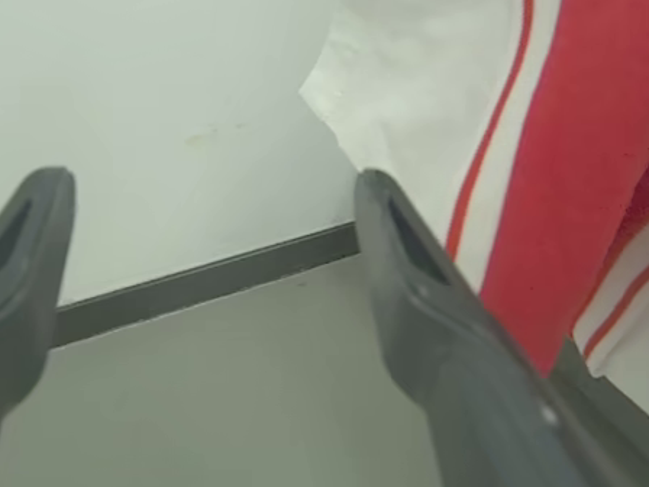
The point at [218, 383] is at a depth of 729 millimeters.
The depth of the point at [252, 68] is 662 millimeters.
The estimated distance from the point at [218, 383] to the point at [278, 428] is 79 millimeters.
Measured from the camera, the point at [151, 426] is 679 millimeters away.
In this photo, of the point at [147, 296] and the point at [244, 18], the one closer to the camera is the point at [244, 18].
Between the point at [244, 18] and the point at [252, 68], the distance is 54 millimeters.
The point at [299, 479] lies at roughly 660 millimeters from the camera.
